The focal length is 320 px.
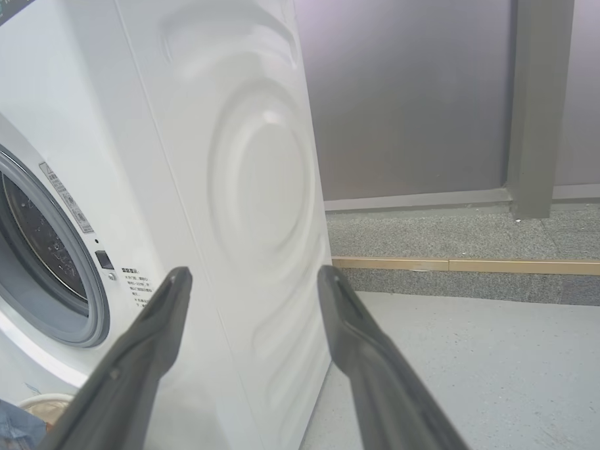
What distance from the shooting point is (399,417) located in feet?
0.222

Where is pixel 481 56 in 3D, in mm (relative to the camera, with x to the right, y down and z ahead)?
(511, -478, 977)

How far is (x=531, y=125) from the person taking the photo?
2.927 ft

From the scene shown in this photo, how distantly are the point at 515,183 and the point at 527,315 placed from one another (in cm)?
39.2

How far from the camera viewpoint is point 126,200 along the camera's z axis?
243 millimetres

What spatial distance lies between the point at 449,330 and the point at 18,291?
2.904ft

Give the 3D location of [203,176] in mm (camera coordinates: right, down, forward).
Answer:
(-98, -49, 317)

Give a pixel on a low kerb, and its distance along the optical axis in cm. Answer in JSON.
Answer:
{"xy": [495, 266], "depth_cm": 83.0}

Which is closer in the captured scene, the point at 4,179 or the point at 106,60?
the point at 106,60

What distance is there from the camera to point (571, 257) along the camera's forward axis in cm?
79.1

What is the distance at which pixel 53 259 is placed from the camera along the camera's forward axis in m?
0.519

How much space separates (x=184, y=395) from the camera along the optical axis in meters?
0.352

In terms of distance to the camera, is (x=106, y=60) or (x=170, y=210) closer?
(x=106, y=60)

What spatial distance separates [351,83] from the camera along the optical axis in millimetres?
1083

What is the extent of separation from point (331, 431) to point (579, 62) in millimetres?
1053

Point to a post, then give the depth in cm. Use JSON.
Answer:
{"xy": [534, 105], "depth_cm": 87.3}

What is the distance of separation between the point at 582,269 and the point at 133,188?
0.926 meters

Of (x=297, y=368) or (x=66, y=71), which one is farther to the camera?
(x=297, y=368)

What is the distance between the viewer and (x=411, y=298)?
35.97 inches

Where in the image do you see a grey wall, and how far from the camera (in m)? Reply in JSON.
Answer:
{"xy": [415, 90], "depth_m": 1.051}
